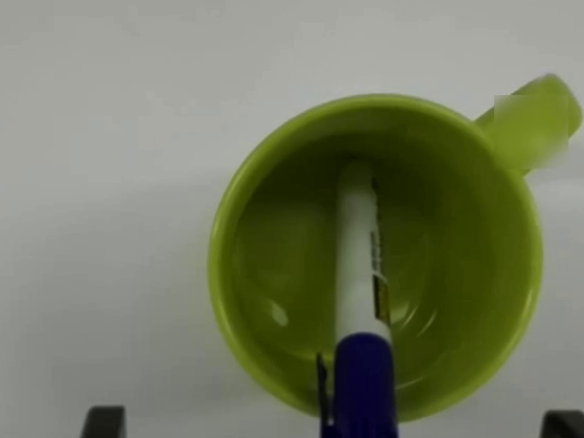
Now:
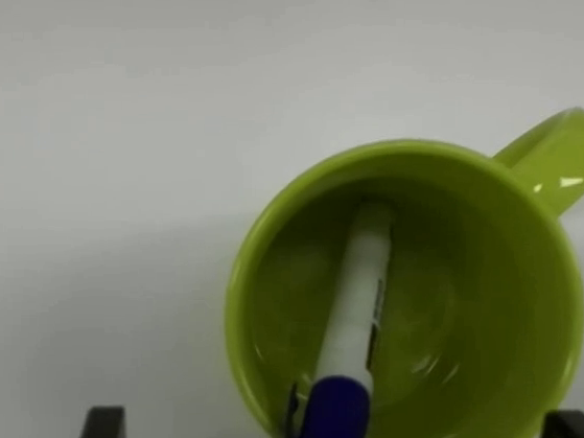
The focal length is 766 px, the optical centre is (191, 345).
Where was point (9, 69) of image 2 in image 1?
out of view
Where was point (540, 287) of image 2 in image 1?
[509, 236]
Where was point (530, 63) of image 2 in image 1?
[504, 22]
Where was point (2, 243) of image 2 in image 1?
out of view
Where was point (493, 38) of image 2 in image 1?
out of view
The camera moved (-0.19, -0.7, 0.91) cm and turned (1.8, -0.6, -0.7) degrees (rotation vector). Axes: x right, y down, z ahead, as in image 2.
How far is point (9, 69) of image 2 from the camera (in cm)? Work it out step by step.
Match in image 1: out of view, so can't triangulate
Depth by eye ≈ 28.0 cm
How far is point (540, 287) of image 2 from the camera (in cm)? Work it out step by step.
Match in image 1: (509, 236)
Lens distortion: small
Corrected for the turn = (509, 236) rotated by (-1.8, 0.6, 0.7) degrees = (518, 264)
Parallax in y = 264 - 287 = -23 px
Pixels from centre = 264 - 345 = -81 px
Depth = (focal length * move down - pixels from centre * move ahead) / parallax = (766 * (-0.7) - (-81) * 0.91) / (-23) = (-536.2 - (-73.71)) / (-23) = -462.49 / (-23) = 20.1 cm
